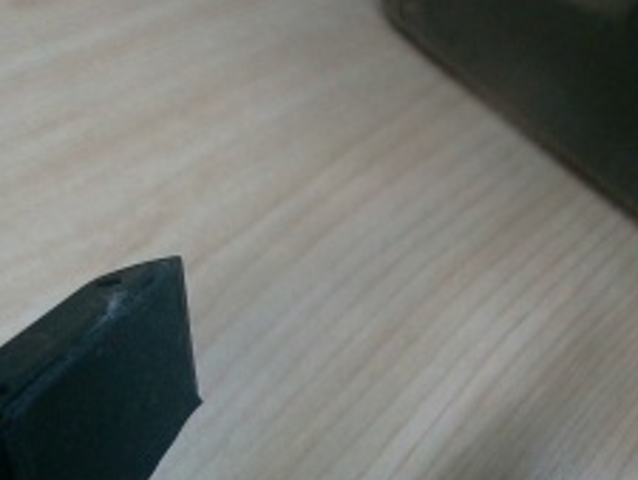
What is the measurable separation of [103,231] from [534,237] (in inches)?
4.30

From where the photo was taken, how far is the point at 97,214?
0.161 metres

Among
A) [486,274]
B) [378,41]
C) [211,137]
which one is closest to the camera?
[486,274]

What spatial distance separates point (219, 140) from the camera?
0.175 meters

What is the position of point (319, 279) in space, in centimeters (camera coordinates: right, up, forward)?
(0.1, -1.0, 15.2)

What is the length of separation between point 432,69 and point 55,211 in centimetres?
11.4

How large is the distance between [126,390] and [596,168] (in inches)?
5.33

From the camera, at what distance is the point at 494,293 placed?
0.494 ft

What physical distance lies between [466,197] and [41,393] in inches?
4.88

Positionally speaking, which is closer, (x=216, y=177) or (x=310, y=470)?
(x=310, y=470)

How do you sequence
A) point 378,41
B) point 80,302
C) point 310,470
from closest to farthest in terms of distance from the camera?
point 80,302 → point 310,470 → point 378,41

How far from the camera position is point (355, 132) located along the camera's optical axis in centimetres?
17.8

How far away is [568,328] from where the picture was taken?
14.6 cm

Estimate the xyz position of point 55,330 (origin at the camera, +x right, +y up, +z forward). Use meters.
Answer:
(-0.030, -0.011, 0.077)

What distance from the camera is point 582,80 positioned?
15.1 cm

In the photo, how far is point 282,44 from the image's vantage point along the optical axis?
0.197 meters

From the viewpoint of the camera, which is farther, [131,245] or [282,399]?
[131,245]

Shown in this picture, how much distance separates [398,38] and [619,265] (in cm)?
10.1

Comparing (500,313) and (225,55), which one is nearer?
(500,313)

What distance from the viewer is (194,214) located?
0.162 metres

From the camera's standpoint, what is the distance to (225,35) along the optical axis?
7.77 inches

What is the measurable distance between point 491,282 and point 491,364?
2.2 centimetres

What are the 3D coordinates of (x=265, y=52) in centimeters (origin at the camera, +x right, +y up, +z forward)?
(-1.5, 5.7, 19.4)
